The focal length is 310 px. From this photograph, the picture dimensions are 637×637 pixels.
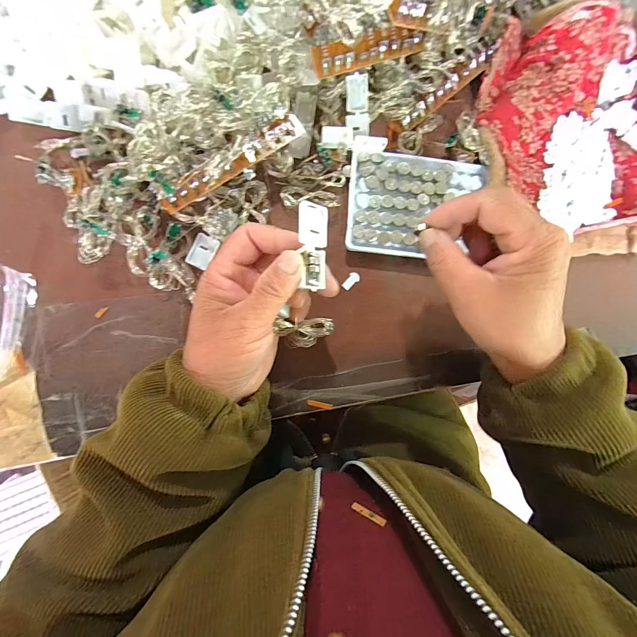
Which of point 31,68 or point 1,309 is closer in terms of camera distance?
point 1,309

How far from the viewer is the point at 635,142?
29.8 centimetres

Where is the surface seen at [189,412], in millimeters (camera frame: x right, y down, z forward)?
(-78, 57, 188)

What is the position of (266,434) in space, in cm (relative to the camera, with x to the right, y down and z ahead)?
(-3.9, 8.7, 23.3)

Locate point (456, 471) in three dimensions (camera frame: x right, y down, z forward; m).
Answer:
(0.144, 0.158, 0.324)

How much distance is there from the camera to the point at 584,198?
0.290m

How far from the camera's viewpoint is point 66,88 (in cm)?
25.0

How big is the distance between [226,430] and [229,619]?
8.7 centimetres

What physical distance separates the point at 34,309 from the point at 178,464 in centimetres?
18.9

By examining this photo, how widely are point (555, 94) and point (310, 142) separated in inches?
8.70

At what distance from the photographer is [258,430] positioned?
0.732 feet

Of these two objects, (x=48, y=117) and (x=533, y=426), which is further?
(x=48, y=117)

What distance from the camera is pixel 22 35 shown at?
0.796 ft

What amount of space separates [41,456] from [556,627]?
0.339 metres

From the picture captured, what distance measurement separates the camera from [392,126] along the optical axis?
0.295 metres

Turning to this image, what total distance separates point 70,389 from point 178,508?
13.8 cm

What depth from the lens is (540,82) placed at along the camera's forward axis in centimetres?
28.3

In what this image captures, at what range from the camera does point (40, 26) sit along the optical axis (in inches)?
9.48

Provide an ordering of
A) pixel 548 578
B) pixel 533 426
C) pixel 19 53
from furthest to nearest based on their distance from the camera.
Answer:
pixel 19 53
pixel 533 426
pixel 548 578

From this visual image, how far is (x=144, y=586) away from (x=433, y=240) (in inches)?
11.14

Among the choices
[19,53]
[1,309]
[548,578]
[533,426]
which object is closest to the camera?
[548,578]

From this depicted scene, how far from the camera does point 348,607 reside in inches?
5.99
